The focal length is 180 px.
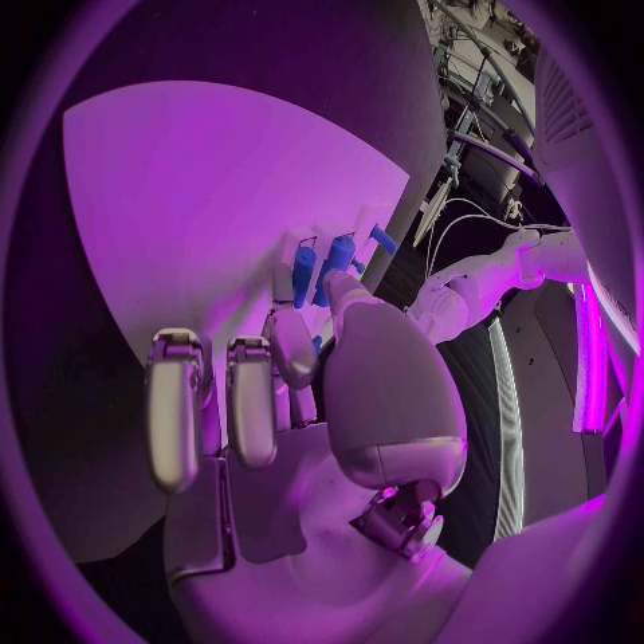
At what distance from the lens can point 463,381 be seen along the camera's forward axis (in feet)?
3.97

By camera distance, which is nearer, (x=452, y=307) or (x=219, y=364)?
(x=219, y=364)

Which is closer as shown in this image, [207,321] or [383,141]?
[207,321]

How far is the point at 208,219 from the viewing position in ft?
0.24

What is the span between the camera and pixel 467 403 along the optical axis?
1.11 meters

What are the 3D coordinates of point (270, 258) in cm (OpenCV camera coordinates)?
(-3.4, -3.7, 12.6)

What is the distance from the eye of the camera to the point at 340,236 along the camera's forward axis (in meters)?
0.15

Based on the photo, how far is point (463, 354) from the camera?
4.570ft

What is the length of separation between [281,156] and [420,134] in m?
0.28

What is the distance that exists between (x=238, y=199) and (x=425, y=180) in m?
0.54

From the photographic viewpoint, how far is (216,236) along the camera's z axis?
0.08m

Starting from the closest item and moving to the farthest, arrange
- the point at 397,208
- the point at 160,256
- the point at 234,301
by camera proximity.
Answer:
the point at 160,256 < the point at 234,301 < the point at 397,208

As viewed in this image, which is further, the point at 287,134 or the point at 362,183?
the point at 362,183

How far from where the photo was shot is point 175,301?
80mm

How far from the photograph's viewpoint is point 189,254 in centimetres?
7.4

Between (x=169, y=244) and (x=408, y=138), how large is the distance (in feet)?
0.95

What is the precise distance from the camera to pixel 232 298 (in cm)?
11.8

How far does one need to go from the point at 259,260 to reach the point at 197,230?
51 millimetres

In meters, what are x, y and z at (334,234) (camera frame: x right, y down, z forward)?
(0.015, -0.060, 0.147)

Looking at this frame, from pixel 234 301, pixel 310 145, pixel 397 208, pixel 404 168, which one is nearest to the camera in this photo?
pixel 310 145

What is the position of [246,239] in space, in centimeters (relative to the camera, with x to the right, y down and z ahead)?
(-4.3, -3.9, 9.9)

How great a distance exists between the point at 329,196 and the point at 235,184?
8.6 cm

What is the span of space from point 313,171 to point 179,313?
11.2cm
